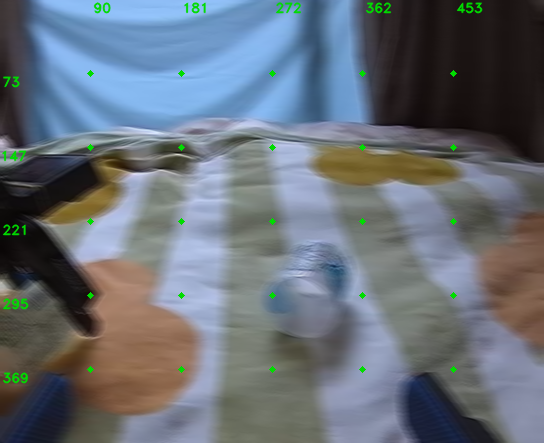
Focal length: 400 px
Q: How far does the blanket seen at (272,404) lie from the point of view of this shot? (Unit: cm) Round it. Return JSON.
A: {"estimate_cm": 25}
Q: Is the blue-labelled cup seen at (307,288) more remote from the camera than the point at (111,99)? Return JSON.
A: {"estimate": false}
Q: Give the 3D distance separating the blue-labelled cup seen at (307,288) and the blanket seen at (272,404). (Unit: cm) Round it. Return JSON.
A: {"estimate_cm": 9}
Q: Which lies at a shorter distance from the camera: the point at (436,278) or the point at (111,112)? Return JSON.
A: {"estimate": "point at (436,278)"}
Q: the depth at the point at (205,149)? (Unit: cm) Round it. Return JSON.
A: {"estimate_cm": 74}
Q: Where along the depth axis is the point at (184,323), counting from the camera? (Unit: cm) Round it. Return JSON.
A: {"estimate_cm": 33}
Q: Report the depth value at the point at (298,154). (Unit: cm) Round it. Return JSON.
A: {"estimate_cm": 65}
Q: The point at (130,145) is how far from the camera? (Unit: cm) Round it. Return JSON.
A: {"estimate_cm": 70}
